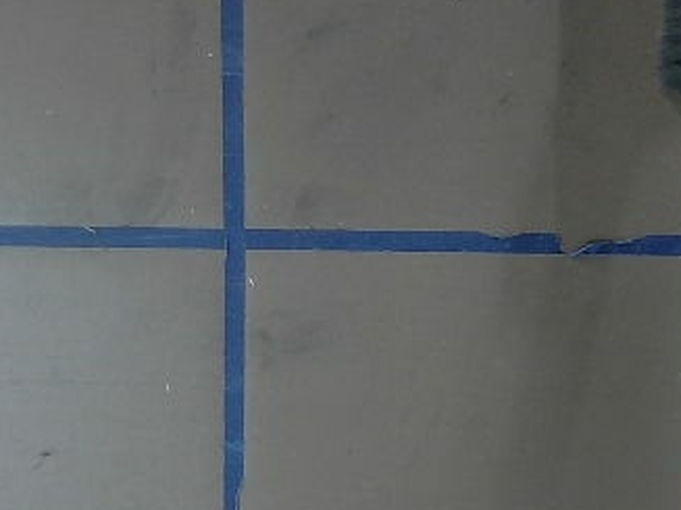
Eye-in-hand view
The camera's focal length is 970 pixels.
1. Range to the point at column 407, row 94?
Looking through the camera, the point at column 407, row 94 is about 17.4 inches away.
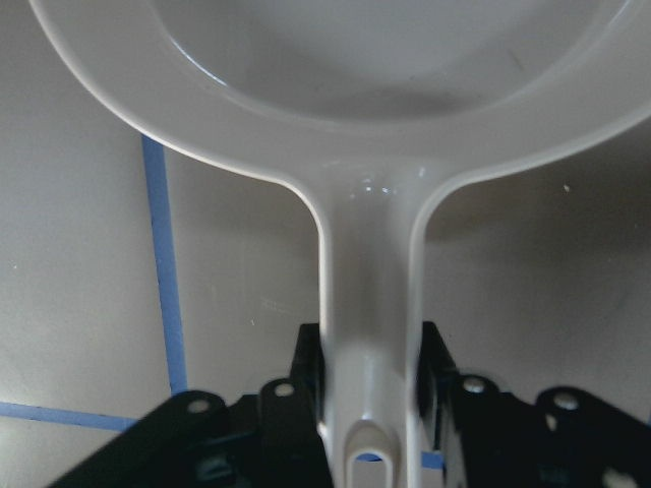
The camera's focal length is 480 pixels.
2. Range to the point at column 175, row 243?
Looking through the camera, the point at column 175, row 243 is about 8.9 inches away.
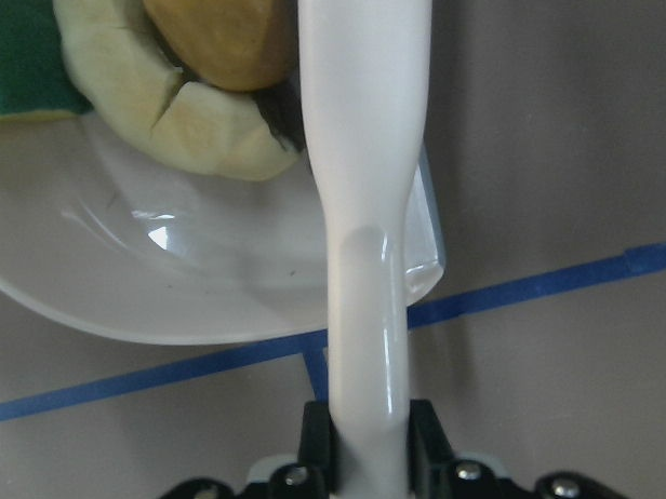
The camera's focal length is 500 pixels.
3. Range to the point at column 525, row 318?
Looking through the camera, the point at column 525, row 318 is about 8.4 inches away.
